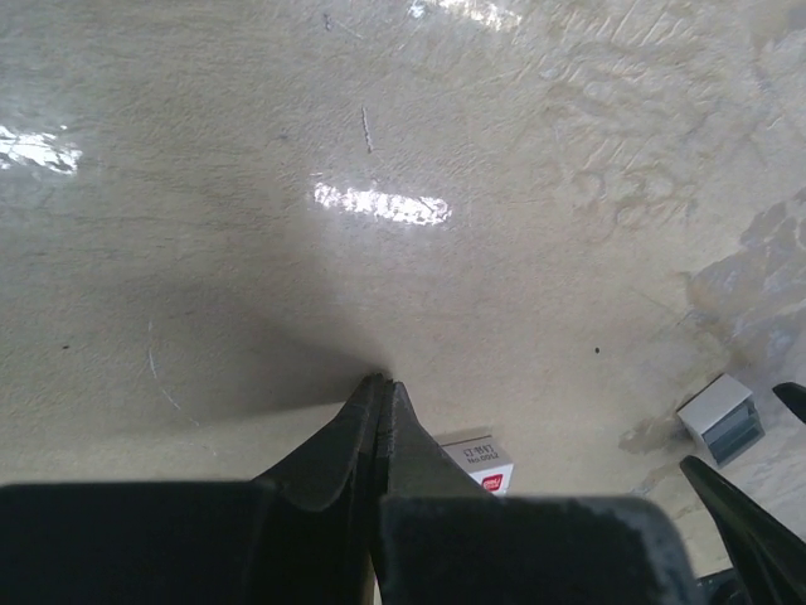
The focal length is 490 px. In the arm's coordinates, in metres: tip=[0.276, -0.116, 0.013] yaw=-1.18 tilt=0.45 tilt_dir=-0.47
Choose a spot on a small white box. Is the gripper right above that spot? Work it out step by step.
Small white box: pixel (480, 456)
Where the gripper would land: (380, 381)
Error right in the picture ≈ 0.034 m
Error up in the picture ≈ -0.040 m
Picture right, in the arm's axes = (cos(yaw), sin(yaw)) = (cos(-1.18), sin(-1.18)) = (0.381, -0.925)
Picture up, in the arm's axes = (-sin(yaw), cos(yaw)) = (0.925, 0.381)
Move = error right * picture right + error up * picture up = 0.034 * (0.381, -0.925) + (-0.040) * (0.925, 0.381) = (-0.024, -0.047) m
Target = tip + move = (0.276, -0.116) + (-0.024, -0.047) = (0.252, -0.163) m
Length of the move = sqrt((-0.024)^2 + (-0.047)^2) = 0.053 m
Lined up (within 0.02 m)? 0.053 >= 0.02, so no
